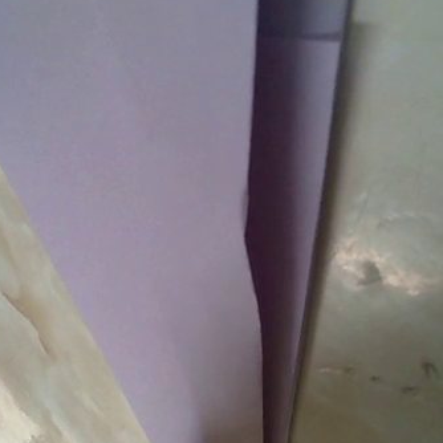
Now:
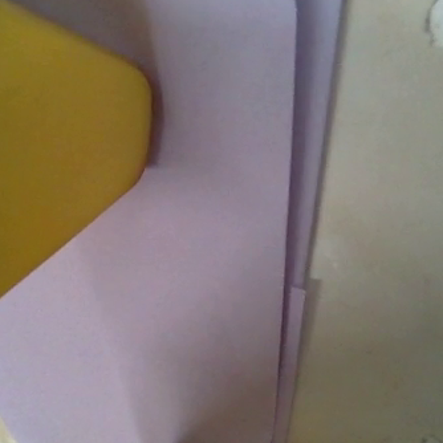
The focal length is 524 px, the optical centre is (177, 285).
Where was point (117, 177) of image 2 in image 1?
moved
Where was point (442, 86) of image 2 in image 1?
out of view
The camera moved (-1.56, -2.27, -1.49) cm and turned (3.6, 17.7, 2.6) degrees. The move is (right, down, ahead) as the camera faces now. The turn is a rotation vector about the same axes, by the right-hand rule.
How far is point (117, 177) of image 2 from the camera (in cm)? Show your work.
Same point in image 1: it moved, so can't triangulate
Depth: about 7.0 cm
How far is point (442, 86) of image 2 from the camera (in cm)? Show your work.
Same point in image 1: out of view, so can't triangulate
Depth: about 5.8 cm
